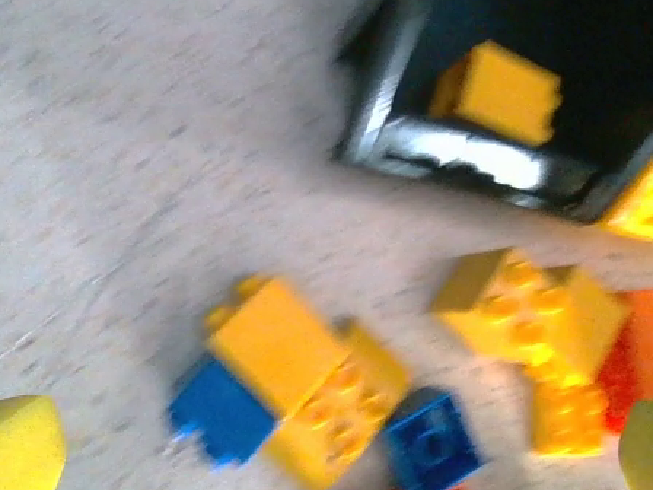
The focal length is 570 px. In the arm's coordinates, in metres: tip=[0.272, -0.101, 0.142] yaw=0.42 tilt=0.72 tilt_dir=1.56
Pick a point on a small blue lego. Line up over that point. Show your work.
Small blue lego: at (430, 449)
Where the gripper would land: (236, 373)
Gap right in the picture ≈ 0.077 m
Gap up in the picture ≈ -0.031 m
Picture right, in the arm's axes = (cos(yaw), sin(yaw)) = (cos(0.42), sin(0.42)) = (0.913, 0.408)
Picture up, in the arm's axes = (-sin(yaw), cos(yaw)) = (-0.408, 0.913)
Move = gap right × picture right + gap up × picture up = 0.077 × (0.913, 0.408) + (-0.031) × (-0.408, 0.913) = (0.083, 0.003) m
New position = tip + move = (0.272, -0.101) + (0.083, 0.003) = (0.355, -0.098) m
Length of the move = √(0.083² + 0.003²) = 0.083 m
Lined up to begin with (within 0.02 m)? 0.083 ≥ 0.02, so no
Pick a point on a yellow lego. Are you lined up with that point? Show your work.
Yellow lego: at (496, 89)
Where the gripper would land: (236, 373)
Gap right in the picture ≈ 0.102 m
Gap up in the picture ≈ 0.110 m
Picture right, in the arm's axes = (cos(yaw), sin(yaw)) = (cos(0.42), sin(0.42)) = (0.913, 0.408)
Picture up, in the arm's axes = (-sin(yaw), cos(yaw)) = (-0.408, 0.913)
Move = gap right × picture right + gap up × picture up = 0.102 × (0.913, 0.408) + 0.110 × (-0.408, 0.913) = (0.048, 0.142) m
New position = tip + move = (0.272, -0.101) + (0.048, 0.142) = (0.320, 0.041) m
Length of the move = √(0.048² + 0.142²) = 0.150 m
Lined up (within 0.02 m)? 0.150 ≥ 0.02, so no
